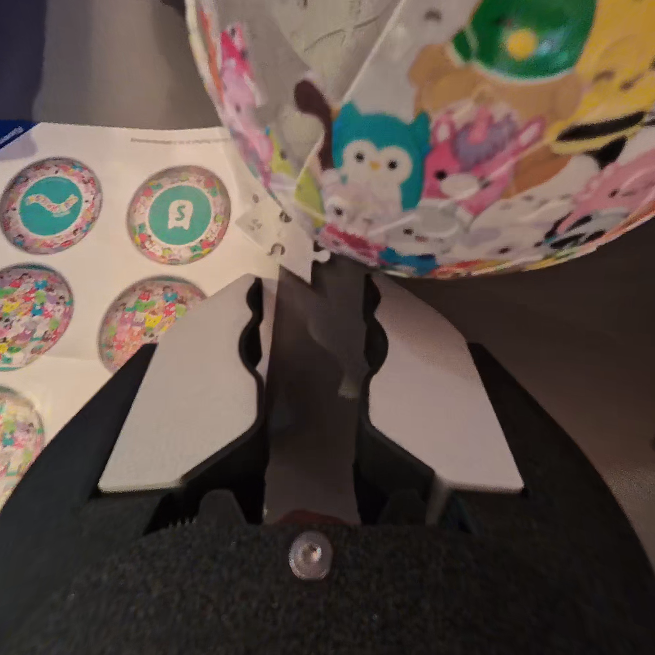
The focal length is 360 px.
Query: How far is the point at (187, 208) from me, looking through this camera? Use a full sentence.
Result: From the lens, the point at (187, 208) is about 151 millimeters away.
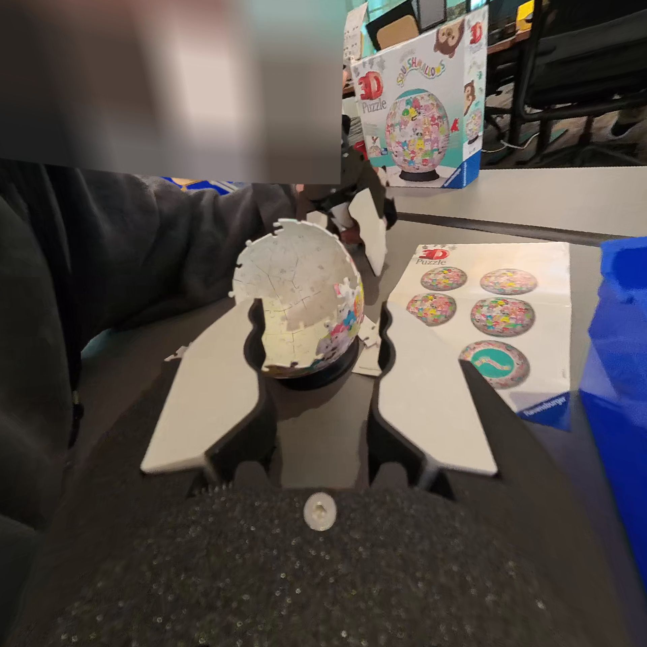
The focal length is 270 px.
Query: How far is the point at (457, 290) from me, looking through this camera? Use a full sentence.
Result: From the lens, the point at (457, 290) is about 275 millimeters away.
